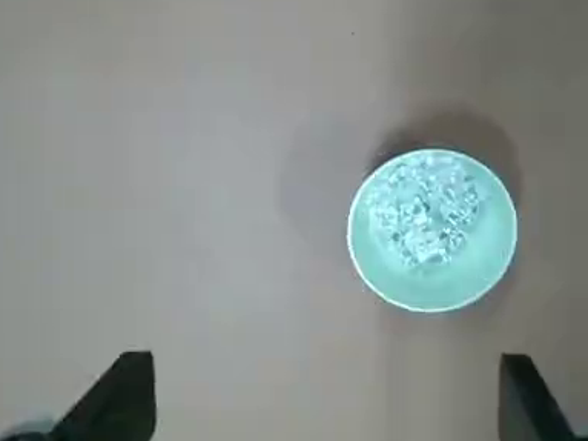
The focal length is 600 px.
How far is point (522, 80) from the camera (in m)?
0.500
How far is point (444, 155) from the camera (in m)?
0.478
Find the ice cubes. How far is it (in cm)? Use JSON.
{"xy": [422, 209], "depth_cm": 50.9}
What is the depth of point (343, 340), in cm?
54.6
